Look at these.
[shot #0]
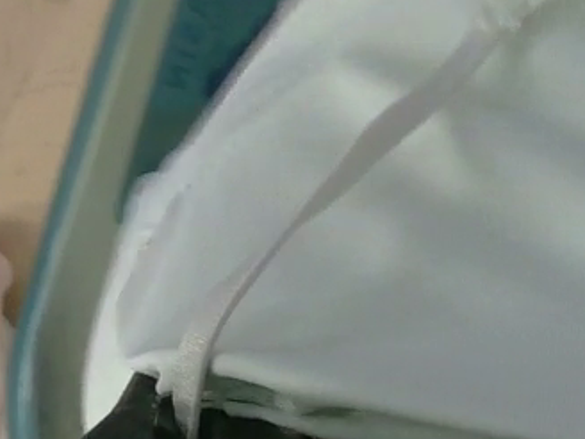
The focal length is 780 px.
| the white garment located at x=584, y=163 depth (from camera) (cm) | 17.5 |
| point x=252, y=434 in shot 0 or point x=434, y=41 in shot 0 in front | point x=252, y=434 in shot 0 |
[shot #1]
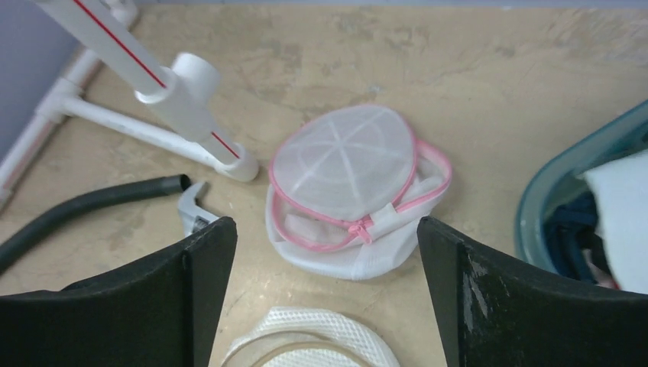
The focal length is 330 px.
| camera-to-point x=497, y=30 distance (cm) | 40.2 |
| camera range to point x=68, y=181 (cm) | 47.4 |
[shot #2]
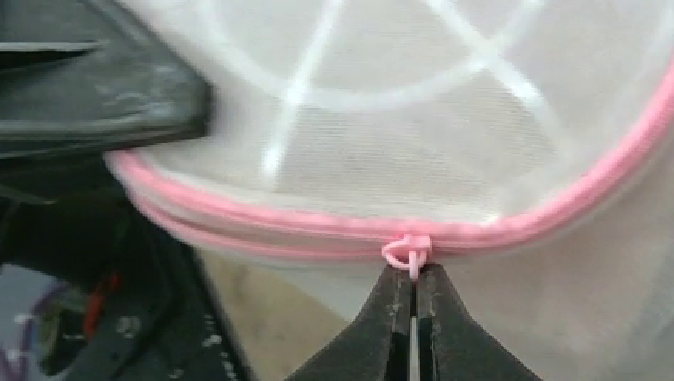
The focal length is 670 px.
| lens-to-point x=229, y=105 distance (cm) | 15.8 |
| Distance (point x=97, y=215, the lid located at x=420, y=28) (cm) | 34.6 |
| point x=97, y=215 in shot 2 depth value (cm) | 44.9 |
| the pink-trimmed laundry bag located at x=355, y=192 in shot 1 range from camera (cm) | 32.0 |
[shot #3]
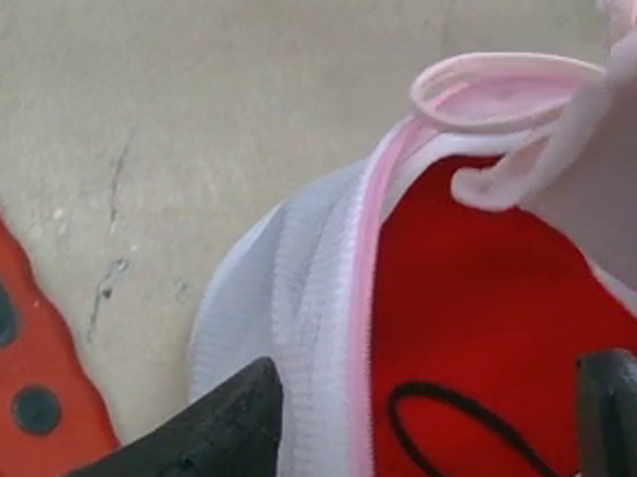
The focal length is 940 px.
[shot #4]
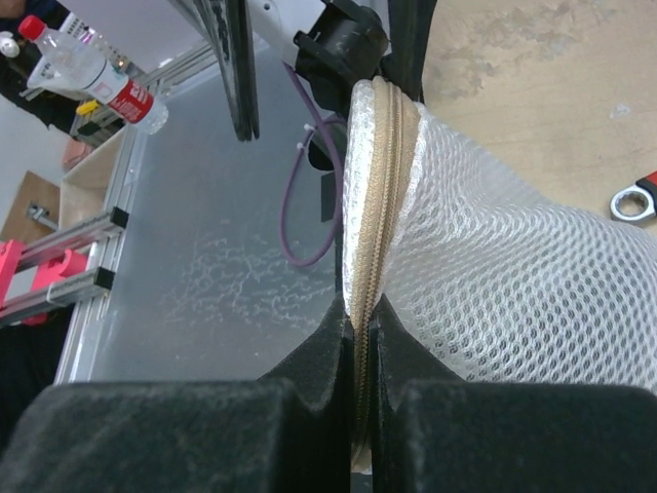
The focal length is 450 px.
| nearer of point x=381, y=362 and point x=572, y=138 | point x=381, y=362 |
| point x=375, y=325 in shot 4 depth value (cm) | 10.8 |
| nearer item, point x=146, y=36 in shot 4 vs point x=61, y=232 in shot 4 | point x=61, y=232 in shot 4 |
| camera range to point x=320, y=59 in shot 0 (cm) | 19.0 |
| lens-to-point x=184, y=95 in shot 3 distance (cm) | 34.6 |
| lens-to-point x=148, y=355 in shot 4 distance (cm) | 59.6 |
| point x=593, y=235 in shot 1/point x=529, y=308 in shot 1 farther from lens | point x=593, y=235 in shot 1 |
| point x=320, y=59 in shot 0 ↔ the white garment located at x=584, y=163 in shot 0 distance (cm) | 6.3 |
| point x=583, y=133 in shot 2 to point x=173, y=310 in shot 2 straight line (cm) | 31.4 |
